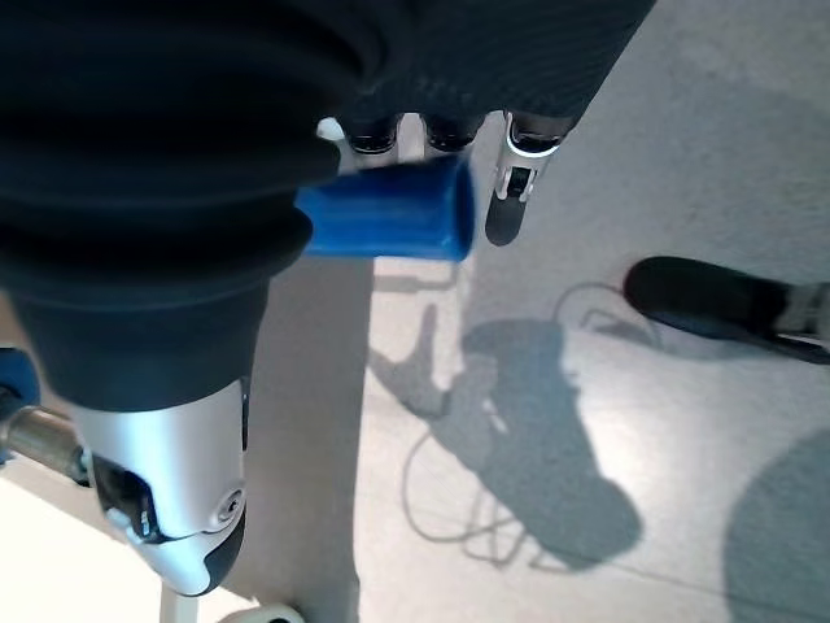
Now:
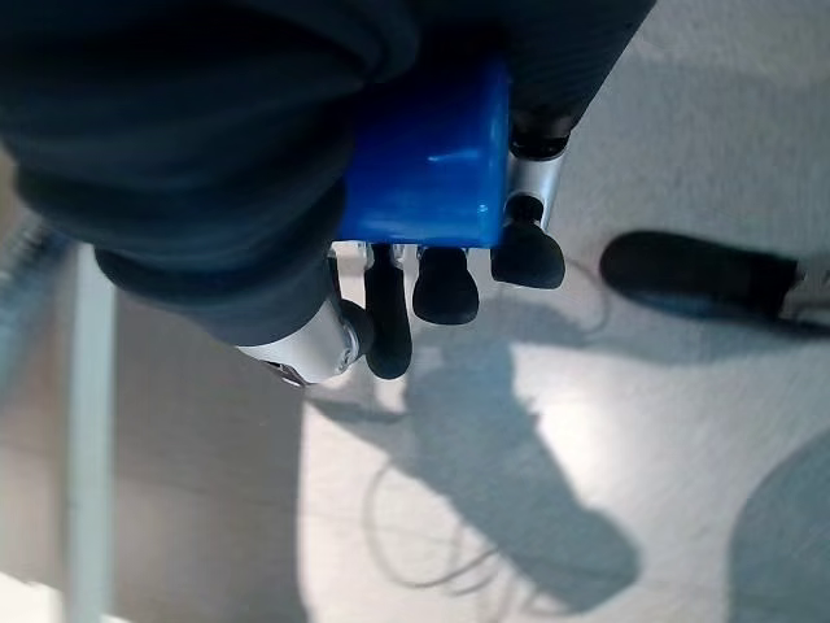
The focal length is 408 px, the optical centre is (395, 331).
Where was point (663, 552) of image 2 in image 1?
[680, 547]
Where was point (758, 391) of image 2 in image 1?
[770, 403]
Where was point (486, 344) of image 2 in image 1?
[519, 355]
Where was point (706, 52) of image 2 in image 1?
[720, 100]
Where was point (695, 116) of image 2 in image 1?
[711, 156]
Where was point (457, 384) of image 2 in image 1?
[492, 389]
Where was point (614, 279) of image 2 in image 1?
[635, 301]
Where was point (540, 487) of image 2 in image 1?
[566, 483]
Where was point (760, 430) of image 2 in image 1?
[773, 439]
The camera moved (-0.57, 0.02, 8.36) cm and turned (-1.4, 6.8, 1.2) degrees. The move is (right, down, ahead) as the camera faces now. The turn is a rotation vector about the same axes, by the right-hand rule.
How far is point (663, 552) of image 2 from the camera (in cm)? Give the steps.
Match in image 1: (680, 547)
Lens distortion: small
With the camera's turn undone = (680, 547) rotated by (1.4, -6.8, -1.2) degrees = (614, 515)
Disparity in x = 614 - 663 = -49 px
Pixels from centre = 614 - 395 = 219 px
Depth = (focal length * move right - pixels from centre * move ahead) / disparity = (408 * (-0.57) - 219 * 8.36) / (-49) = (-232.56 - 1830.84) / (-49) = -2063.4 / (-49) = 42.1 cm
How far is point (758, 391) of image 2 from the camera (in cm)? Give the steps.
Match in image 1: (770, 403)
Lens distortion: small
With the camera's turn undone = (770, 403) rotated by (1.4, -6.8, -1.2) degrees = (689, 380)
Disparity in x = 689 - 758 = -69 px
Pixels from centre = 689 - 395 = 294 px
Depth = (focal length * move right - pixels from centre * move ahead) / disparity = (408 * (-0.57) - 294 * 8.36) / (-69) = (-232.56 - 2457.84) / (-69) = -2690.4 / (-69) = 39.0 cm
